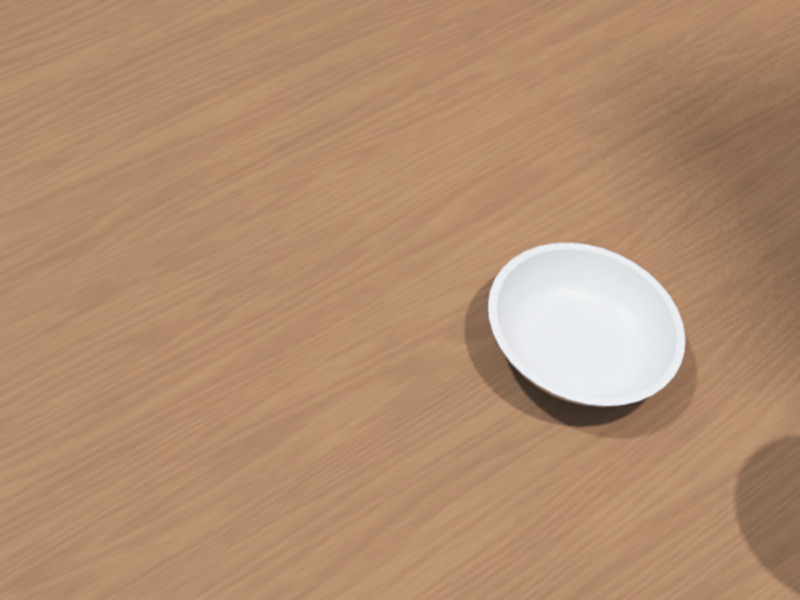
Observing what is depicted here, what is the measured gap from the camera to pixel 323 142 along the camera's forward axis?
2.237 ft

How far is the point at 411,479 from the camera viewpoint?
0.587m

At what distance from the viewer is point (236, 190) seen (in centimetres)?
65.6

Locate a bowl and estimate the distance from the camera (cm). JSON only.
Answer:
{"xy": [586, 324], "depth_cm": 64.2}

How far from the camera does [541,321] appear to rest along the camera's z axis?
2.094 ft

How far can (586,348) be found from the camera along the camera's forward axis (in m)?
0.634

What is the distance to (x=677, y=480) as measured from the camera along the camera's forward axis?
1.995 ft

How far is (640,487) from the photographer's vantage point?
0.603m

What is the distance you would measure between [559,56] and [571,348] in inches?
6.72

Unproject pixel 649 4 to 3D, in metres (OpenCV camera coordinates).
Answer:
(0.120, -0.142, 0.778)

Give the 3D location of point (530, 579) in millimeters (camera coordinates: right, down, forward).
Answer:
(46, 98, 570)

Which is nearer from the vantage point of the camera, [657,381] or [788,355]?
[657,381]

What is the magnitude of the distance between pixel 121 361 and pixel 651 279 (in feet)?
0.689

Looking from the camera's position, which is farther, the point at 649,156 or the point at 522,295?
the point at 649,156

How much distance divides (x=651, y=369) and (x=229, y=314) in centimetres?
16.4

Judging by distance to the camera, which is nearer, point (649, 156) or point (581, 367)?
point (581, 367)

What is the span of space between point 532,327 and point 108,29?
22.8 centimetres

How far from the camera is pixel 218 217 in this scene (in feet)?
2.119
